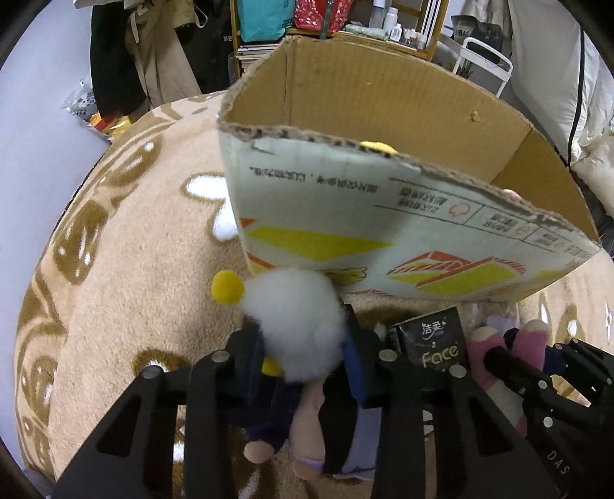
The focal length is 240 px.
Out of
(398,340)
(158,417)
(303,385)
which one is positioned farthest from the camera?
(398,340)

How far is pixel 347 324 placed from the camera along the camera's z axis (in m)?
0.10

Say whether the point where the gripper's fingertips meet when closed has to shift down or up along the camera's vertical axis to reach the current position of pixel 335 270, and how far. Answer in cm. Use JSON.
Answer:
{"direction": "up", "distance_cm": 2.5}

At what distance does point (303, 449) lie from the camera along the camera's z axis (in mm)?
76

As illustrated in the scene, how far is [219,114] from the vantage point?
53 mm

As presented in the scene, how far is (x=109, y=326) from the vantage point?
12.7cm

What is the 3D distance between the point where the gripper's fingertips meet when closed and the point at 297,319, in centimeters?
3.2

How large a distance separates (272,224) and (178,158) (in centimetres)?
18.8

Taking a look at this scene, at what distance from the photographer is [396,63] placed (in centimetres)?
12.6

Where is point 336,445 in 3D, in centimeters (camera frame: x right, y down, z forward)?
(1.3, 7.8, 7.1)

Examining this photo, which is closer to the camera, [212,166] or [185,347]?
[185,347]

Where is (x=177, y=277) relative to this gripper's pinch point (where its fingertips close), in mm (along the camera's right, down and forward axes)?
(-88, -16, 18)

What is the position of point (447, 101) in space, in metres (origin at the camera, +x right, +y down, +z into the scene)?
(0.121, -0.126, 0.142)

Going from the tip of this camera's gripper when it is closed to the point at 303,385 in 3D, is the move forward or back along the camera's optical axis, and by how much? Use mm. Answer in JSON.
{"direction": "back", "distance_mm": 34}

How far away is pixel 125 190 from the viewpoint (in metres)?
0.19

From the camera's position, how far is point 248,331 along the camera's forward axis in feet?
0.31

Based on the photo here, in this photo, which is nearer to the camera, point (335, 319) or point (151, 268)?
point (335, 319)

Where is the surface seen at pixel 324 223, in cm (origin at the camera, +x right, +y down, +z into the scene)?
(0.7, -0.9, 8.1)

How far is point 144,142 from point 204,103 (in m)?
0.10

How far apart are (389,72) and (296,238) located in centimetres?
15.3

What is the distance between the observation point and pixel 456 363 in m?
0.11

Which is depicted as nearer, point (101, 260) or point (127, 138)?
point (101, 260)

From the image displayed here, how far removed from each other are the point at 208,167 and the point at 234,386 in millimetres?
191

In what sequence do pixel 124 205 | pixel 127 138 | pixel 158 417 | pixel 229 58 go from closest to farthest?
pixel 158 417 < pixel 124 205 < pixel 127 138 < pixel 229 58

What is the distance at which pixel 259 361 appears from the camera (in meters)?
0.09

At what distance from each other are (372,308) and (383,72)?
0.17 metres

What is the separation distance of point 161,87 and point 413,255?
0.99 m
